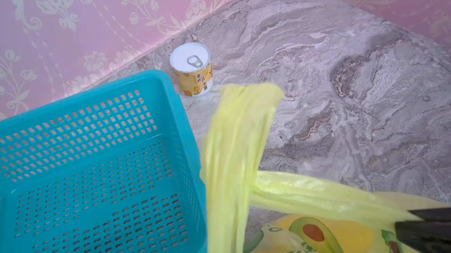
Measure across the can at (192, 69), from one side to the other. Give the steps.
True size ≈ 6.8 cm
Edges: (174, 72), (211, 67)
Size in pixels = sqrt((211 - 174)^2 + (72 - 67)^2) = 37 px
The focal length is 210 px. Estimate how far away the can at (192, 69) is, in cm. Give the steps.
Depth = focal length * true size / size in pixels = 210 * 6.8 / 37 = 38.6 cm
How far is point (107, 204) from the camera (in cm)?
33.0
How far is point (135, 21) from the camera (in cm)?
46.9
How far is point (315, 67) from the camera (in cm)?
42.6
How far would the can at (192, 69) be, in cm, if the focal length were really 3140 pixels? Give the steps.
Depth = focal length * true size / size in pixels = 3140 * 6.8 / 37 = 577.1 cm
